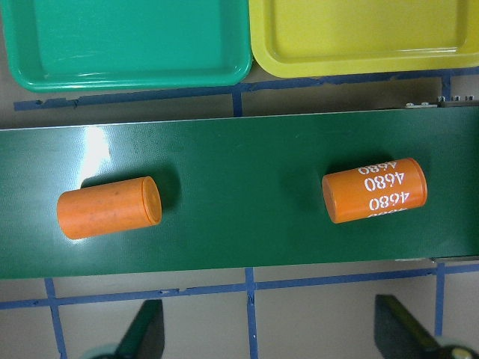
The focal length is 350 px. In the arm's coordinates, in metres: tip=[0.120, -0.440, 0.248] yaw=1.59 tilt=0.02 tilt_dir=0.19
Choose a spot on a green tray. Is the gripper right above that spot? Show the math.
Green tray: pixel (67, 45)
Spot straight below the gripper: (253, 217)
Error right in the image ~ -0.197 m
Error up in the image ~ 0.181 m
Image right, in the arm's axes = (cos(yaw), sin(yaw)) = (cos(1.59), sin(1.59)) = (-0.019, 1.000)
Image up, in the arm's axes = (-sin(yaw), cos(yaw)) = (-1.000, -0.019)
Move = error right * image right + error up * image up = -0.197 * (-0.019, 1.000) + 0.181 * (-1.000, -0.019) = (-0.177, -0.200) m
New position = tip + move = (0.120, -0.440) + (-0.177, -0.200) = (-0.057, -0.640) m
Length of the move = sqrt((-0.177)**2 + (-0.200)**2) = 0.267 m
Lined up (within 0.02 m)? 0.267 >= 0.02, so no
